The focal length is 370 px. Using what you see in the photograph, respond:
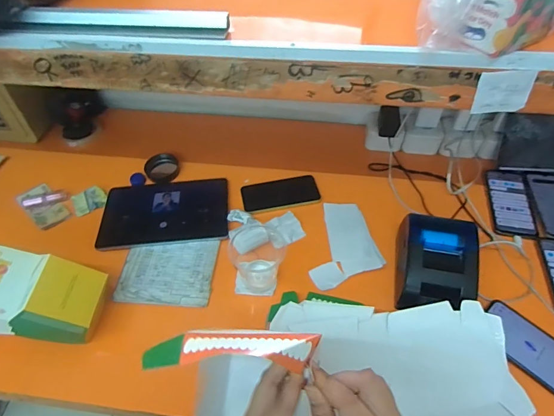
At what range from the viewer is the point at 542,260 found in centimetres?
66.0

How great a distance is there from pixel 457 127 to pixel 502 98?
373 millimetres

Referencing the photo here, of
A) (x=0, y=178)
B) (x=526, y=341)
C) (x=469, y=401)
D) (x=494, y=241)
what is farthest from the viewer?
(x=0, y=178)

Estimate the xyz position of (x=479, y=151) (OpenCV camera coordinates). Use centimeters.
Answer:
(44.2, -12.0, 83.6)

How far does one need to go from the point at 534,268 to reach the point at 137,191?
76.2 centimetres

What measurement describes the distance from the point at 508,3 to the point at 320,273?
17.17 inches

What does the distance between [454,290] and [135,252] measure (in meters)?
0.545

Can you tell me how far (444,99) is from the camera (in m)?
0.481

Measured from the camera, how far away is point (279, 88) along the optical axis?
1.634ft

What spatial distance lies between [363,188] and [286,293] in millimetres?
287

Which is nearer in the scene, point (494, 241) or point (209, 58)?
point (209, 58)

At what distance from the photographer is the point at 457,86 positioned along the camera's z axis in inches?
18.51

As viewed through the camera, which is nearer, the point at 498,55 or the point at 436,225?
the point at 498,55

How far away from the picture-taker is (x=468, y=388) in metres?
0.491

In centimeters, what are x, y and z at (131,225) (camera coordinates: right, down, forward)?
(-28.5, 3.6, 71.9)

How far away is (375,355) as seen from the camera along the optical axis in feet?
1.738

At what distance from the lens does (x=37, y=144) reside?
0.865 m

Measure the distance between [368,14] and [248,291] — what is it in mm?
564

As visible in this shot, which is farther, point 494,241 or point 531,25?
point 494,241

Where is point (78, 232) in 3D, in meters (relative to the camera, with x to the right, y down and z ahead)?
(-0.384, 0.049, 0.706)

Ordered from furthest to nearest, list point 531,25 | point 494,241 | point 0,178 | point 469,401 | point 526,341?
1. point 0,178
2. point 494,241
3. point 526,341
4. point 469,401
5. point 531,25

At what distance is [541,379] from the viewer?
1.736 feet

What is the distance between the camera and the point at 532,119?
7.570 ft
